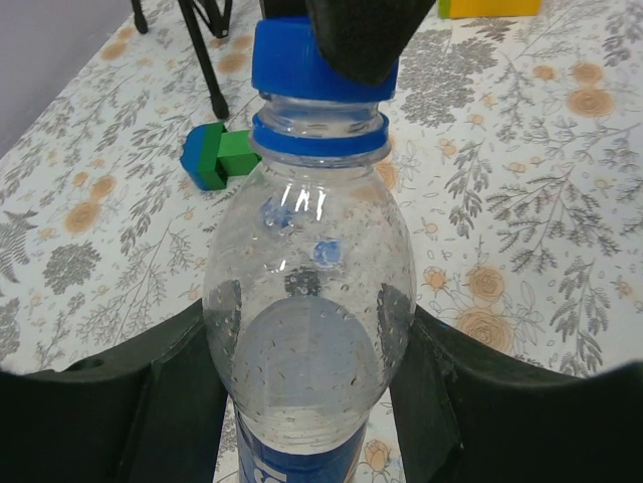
Q: What depth does the camera see the surface at (334, 28) at?
[A] 4.2 centimeters
[B] 9.1 centimeters
[C] 6.2 centimeters
[D] 13.3 centimeters
A: [C]
Q: Does the gap between the lens and the surface at (116, 181) exceed 72 centimeters?
[A] No
[B] Yes
A: [A]
Q: how far apart the surface at (349, 206) and the surface at (279, 362)
[A] 4.0 centimeters
[B] 6.7 centimeters
A: [A]
Q: Work out how far the surface at (279, 362) is from the camera's viewpoint.
[A] 14.8 centimeters
[B] 9.4 centimeters
A: [B]
Q: Need the closer of the surface at (441, 419) and the surface at (617, 109) to the camera.
[A] the surface at (617, 109)
[B] the surface at (441, 419)
A: [B]
